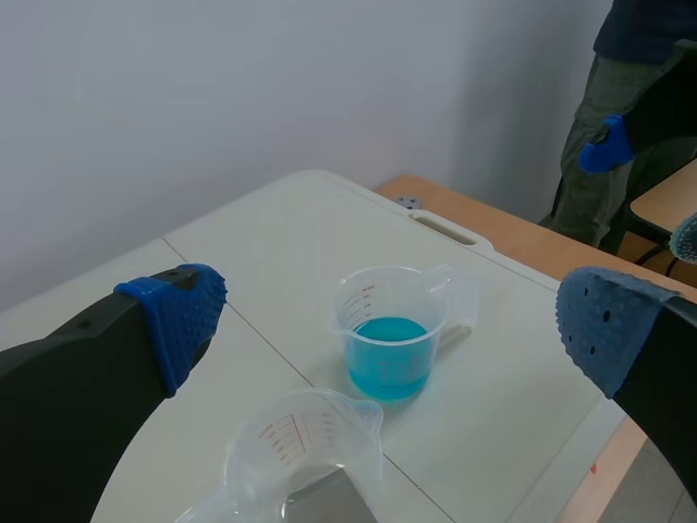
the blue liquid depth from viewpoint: 341 millimeters.
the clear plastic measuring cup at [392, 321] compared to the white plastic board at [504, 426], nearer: The white plastic board.
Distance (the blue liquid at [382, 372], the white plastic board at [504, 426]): 109 millimeters.
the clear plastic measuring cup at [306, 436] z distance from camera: 325 millimeters.
